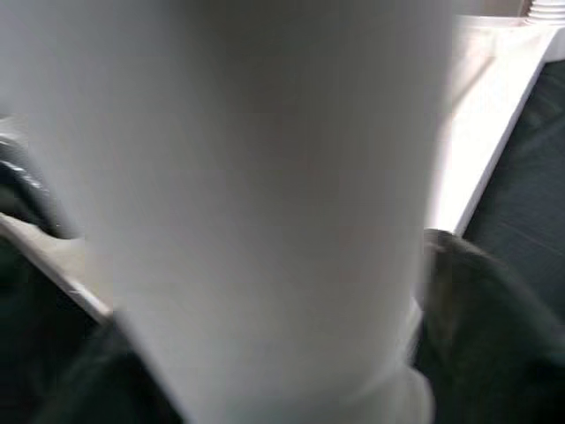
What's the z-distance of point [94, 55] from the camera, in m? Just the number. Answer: 0.11
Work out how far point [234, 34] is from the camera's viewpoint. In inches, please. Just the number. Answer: 3
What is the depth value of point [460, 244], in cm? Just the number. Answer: 8
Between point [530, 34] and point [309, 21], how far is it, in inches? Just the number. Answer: 13
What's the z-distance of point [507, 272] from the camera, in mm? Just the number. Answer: 71
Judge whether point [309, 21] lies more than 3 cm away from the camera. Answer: Yes.
